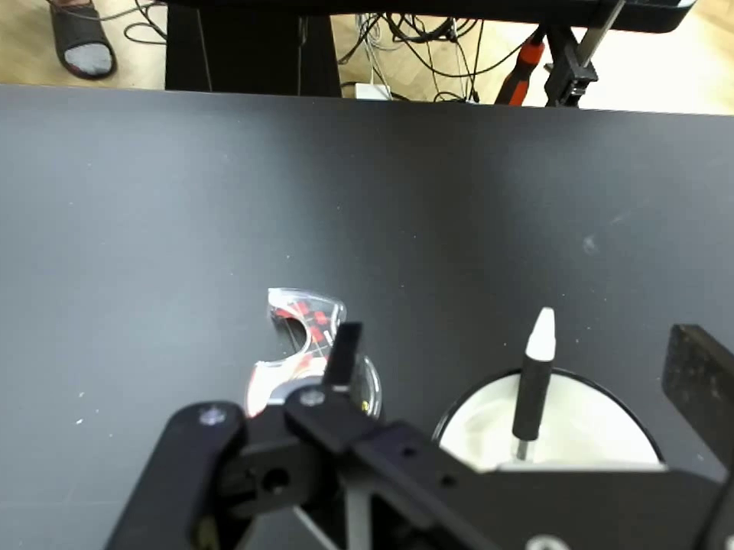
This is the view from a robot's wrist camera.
How far does the camera sit from the pen at pixel [533, 381]? I need it in cm.
20.6
farther from camera: the surface at [501, 74] than the surface at [165, 332]? Return a boolean.
True
Is it the surface at [651, 144] or the surface at [491, 56] that's closer to the camera?
surface at [651, 144]
Give the depth of the surface at [36, 359] relative to the camera. I need it in cm.
28.6
Are the camera and the surface at [518, 189] separated by more than 65 cm? Return a boolean.
False
